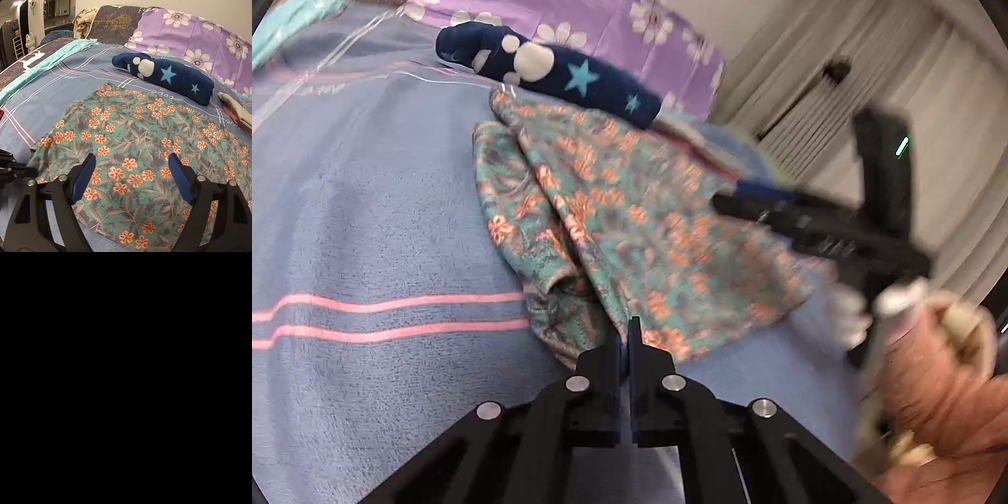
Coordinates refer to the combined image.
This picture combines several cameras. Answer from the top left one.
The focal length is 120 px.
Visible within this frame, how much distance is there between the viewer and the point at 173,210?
0.125 metres

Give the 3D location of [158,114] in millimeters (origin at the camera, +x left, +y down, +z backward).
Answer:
(-69, -25, -246)

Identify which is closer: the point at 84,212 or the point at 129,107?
the point at 84,212

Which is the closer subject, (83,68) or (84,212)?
(84,212)

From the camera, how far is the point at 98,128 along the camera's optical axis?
0.689ft

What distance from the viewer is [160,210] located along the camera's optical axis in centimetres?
12.6

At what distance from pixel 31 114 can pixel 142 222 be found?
35.7cm

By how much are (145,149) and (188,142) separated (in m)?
0.091

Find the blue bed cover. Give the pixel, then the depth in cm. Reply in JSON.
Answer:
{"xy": [54, 93], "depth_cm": 33.6}

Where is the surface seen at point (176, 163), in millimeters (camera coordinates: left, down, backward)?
(-45, 34, -96)

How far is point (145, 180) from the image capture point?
15.7 cm

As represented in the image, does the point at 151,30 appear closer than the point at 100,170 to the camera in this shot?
No

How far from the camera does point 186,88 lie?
1.007 feet

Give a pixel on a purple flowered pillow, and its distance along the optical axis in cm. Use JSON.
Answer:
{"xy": [209, 35], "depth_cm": 57.5}

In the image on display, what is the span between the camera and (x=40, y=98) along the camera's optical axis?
0.322 metres

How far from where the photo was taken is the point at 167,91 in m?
0.339

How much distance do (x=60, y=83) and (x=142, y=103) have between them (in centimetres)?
33.6

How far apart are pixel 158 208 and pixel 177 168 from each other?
83 millimetres

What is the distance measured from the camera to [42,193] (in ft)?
0.187
